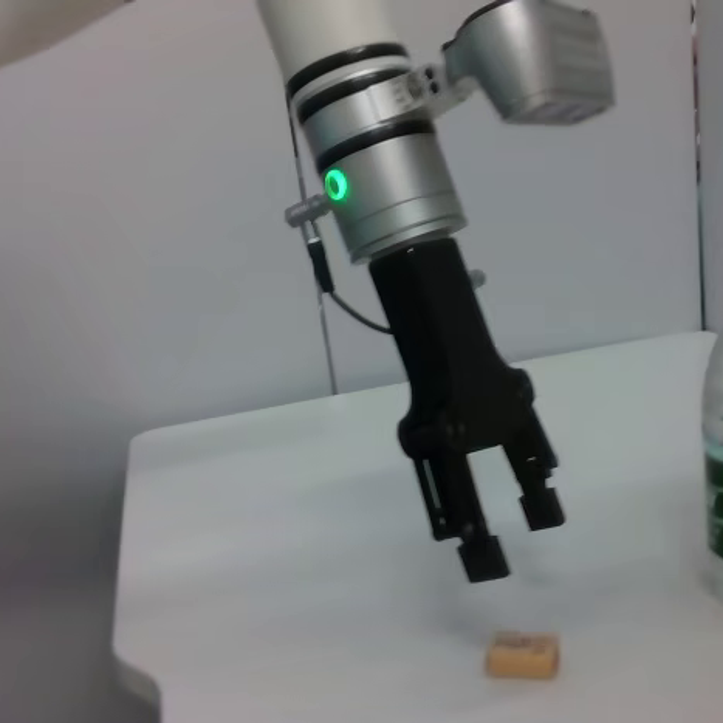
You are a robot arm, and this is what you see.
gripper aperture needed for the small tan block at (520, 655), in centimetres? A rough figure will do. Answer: 2 cm
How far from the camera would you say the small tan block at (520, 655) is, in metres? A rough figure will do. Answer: 0.43 m
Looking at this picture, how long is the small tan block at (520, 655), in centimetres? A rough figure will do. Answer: 3 cm
